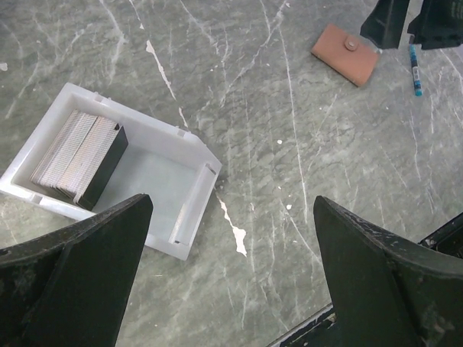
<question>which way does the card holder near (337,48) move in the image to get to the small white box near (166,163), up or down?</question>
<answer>down</answer>
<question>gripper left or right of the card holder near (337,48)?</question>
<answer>left</answer>
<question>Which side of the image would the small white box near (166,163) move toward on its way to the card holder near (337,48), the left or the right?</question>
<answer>right</answer>
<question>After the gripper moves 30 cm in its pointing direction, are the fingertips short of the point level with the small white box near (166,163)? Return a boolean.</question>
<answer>false</answer>
